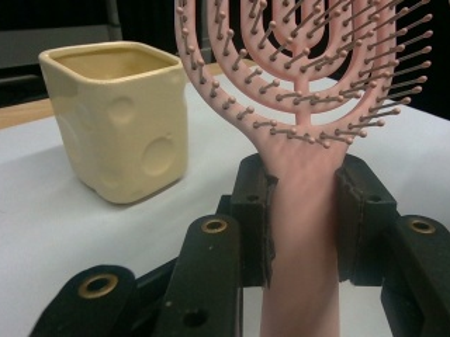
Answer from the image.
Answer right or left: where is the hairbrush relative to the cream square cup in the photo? right
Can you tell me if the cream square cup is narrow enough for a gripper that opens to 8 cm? No.
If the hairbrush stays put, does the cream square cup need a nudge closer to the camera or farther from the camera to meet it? closer
